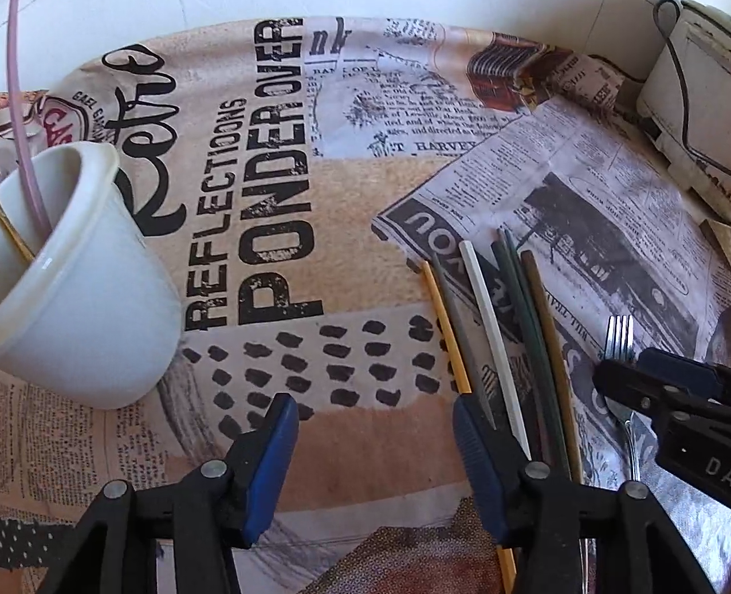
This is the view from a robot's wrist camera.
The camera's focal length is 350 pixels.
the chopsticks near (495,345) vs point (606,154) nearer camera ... The chopsticks near (495,345).
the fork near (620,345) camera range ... 16.0 centimeters.
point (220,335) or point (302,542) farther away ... Point (220,335).
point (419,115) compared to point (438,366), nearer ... Point (438,366).
